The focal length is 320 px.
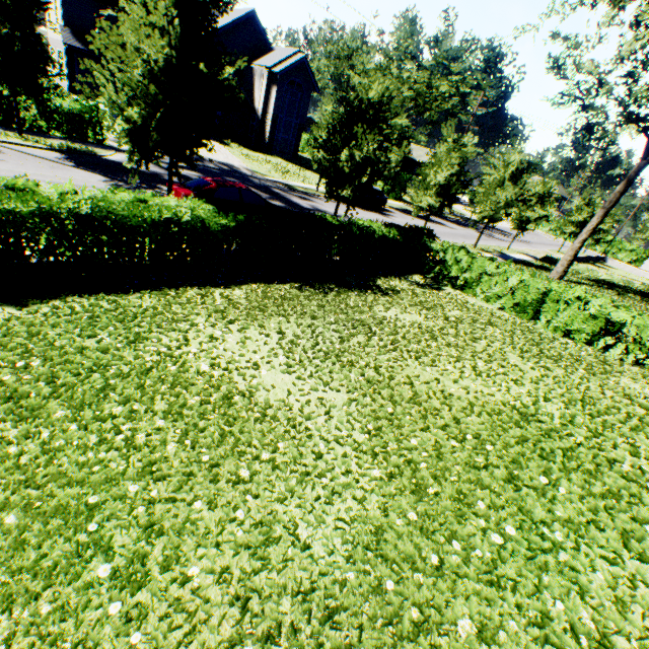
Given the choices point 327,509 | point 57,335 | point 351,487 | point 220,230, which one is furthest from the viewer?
point 220,230

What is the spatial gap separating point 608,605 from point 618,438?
11.6 feet

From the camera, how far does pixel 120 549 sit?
275cm

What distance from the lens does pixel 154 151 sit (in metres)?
8.42

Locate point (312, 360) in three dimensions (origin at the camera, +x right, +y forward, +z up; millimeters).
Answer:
(-217, 6027, -669)

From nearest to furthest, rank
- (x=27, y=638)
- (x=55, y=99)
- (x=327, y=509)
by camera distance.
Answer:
(x=27, y=638)
(x=327, y=509)
(x=55, y=99)

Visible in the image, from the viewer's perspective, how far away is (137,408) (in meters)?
4.10

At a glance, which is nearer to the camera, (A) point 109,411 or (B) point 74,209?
(A) point 109,411

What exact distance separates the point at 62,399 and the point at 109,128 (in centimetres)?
904

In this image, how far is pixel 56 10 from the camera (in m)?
26.3

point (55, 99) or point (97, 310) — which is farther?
point (55, 99)

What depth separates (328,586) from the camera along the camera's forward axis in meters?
2.68

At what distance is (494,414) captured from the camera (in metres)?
5.32

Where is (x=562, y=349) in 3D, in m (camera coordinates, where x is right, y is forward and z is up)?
(7.00, 9.55, -0.73)

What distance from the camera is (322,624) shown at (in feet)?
7.43

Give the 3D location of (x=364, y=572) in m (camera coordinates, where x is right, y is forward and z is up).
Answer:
(0.34, 2.77, -2.11)

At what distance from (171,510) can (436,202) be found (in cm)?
1862

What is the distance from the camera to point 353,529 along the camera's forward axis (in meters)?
3.18

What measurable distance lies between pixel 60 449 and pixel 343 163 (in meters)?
12.3

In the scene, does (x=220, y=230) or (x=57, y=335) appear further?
(x=220, y=230)

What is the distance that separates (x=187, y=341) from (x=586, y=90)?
24655 mm

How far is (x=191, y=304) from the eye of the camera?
7.10 meters

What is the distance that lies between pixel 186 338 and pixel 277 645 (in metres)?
4.46
